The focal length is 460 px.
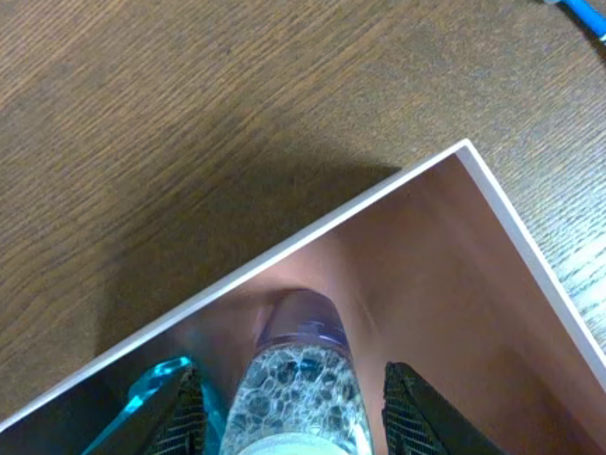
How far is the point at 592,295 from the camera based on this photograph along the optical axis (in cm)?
23.1

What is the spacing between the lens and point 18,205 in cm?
23.7

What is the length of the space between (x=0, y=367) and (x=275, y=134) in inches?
7.54

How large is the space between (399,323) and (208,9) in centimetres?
18.9

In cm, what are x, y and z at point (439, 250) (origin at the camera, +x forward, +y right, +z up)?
(23.2, 6.9, -1.2)

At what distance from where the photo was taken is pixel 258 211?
0.234m

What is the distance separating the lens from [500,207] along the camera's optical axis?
0.145 metres

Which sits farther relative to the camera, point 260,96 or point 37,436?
point 260,96

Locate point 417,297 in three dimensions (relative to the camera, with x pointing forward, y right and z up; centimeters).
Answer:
(23.4, 5.8, -3.5)

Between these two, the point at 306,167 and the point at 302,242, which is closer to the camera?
the point at 302,242

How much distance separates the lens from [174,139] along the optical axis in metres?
0.234

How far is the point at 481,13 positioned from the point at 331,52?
0.078m

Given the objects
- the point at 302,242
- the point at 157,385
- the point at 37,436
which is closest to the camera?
the point at 302,242

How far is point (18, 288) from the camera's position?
0.238 m

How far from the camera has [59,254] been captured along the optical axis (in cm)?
23.7

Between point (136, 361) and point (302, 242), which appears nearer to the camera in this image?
point (302, 242)

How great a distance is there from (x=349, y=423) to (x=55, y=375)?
7.44 inches

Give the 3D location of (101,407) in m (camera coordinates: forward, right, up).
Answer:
(0.218, -0.097, -0.087)

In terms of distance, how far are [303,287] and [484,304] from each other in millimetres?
93

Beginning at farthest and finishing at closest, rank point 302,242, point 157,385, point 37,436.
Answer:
point 157,385 → point 37,436 → point 302,242

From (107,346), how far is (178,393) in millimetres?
183

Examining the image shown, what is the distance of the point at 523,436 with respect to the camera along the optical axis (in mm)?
233

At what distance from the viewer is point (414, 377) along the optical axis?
0.085 metres
